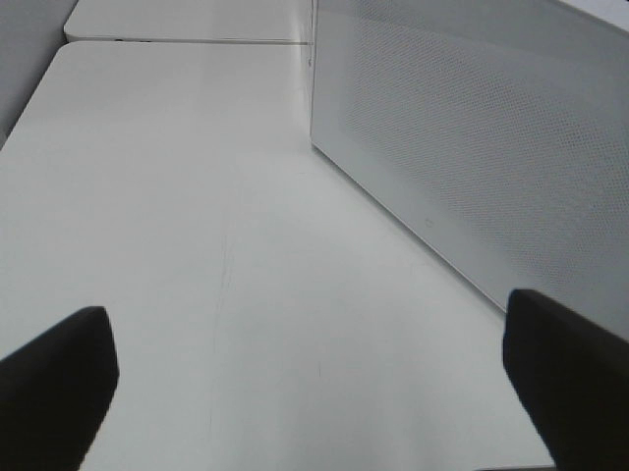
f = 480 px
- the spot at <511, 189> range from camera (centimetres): 33
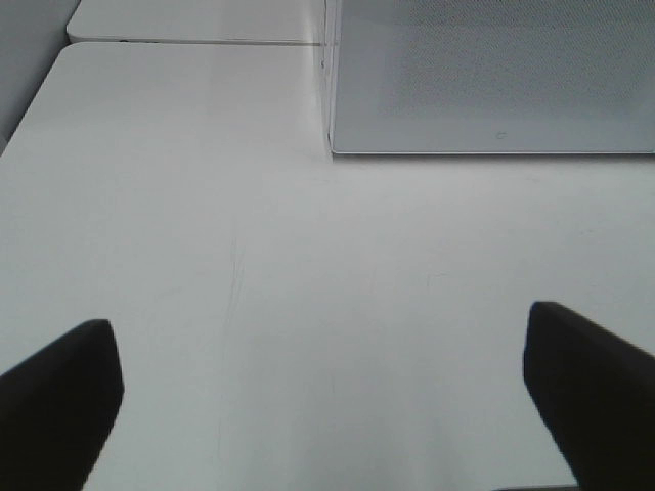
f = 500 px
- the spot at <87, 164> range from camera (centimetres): 52
